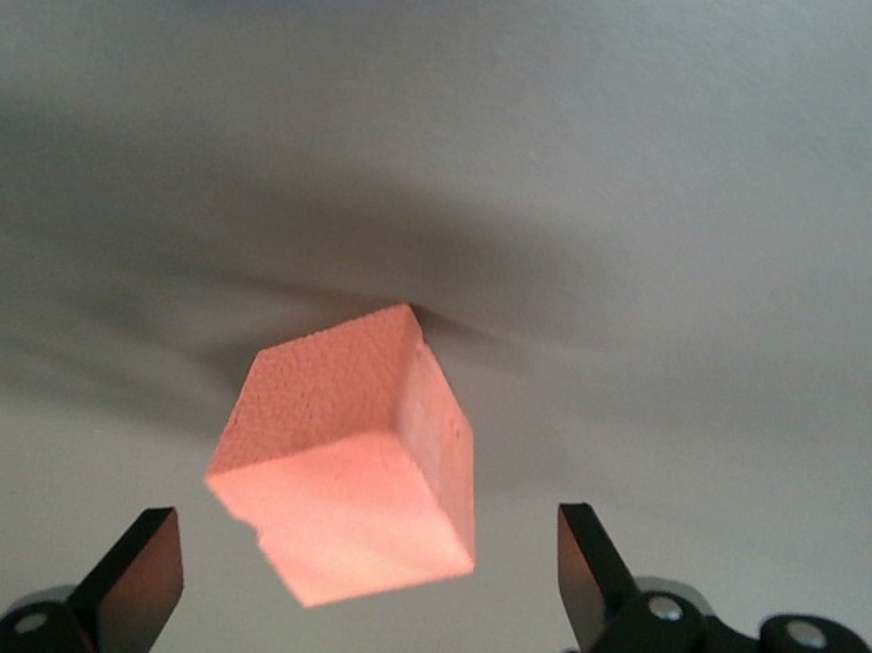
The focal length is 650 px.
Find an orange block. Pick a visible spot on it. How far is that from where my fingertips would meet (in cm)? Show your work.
Where the fingertips would meet: at (370, 517), depth ~ 16.4 cm
Orange block: at (344, 456), depth ~ 17.3 cm
Forward = object depth - fingertip depth = 17.3 - 16.4 = 0.9 cm
Right of the fingertips ~ -0.8 cm
Down from the fingertips ~ -1.3 cm
Total distance = sqrt(forward**2 + right**2 + down**2) = sqrt(0.9**2 + (-0.8)**2 + (-1.3)**2) = 1.8 cm
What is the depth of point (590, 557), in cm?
12.3
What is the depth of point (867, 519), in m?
0.259
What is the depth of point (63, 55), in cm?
19.1
